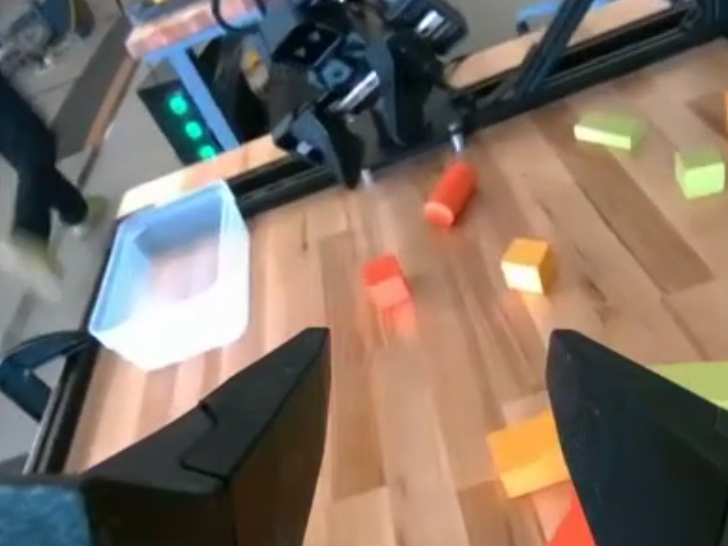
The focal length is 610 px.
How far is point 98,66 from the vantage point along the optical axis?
4.727 m

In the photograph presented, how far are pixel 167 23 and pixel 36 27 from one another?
14.486 ft

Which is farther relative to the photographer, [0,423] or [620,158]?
[0,423]

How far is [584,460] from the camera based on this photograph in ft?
0.298

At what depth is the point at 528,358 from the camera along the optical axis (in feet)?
1.414

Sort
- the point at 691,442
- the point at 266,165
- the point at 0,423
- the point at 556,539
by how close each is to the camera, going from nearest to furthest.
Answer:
the point at 691,442, the point at 556,539, the point at 266,165, the point at 0,423

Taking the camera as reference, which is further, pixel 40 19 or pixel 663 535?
pixel 40 19

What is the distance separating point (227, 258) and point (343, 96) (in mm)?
186

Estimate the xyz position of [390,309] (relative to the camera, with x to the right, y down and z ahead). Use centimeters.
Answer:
(2.3, 3.1, 51.7)

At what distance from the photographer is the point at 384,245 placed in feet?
1.902

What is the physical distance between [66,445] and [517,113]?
1.806 feet

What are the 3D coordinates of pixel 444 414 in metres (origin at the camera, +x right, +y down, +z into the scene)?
(0.057, 0.098, 0.425)

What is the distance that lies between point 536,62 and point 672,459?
62.6 cm

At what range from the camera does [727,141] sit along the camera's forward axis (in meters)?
0.509

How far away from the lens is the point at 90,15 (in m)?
5.114

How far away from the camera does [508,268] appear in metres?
0.471

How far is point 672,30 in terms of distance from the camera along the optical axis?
625 mm

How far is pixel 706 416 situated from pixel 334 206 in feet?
1.966

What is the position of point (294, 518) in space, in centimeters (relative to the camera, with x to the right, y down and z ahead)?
(-0.9, 3.2, 8.1)

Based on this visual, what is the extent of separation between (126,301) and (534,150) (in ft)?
1.418

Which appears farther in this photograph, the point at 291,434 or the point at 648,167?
the point at 648,167

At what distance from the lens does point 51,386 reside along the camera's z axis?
0.625 m

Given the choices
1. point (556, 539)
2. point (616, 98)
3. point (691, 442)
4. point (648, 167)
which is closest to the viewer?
point (691, 442)
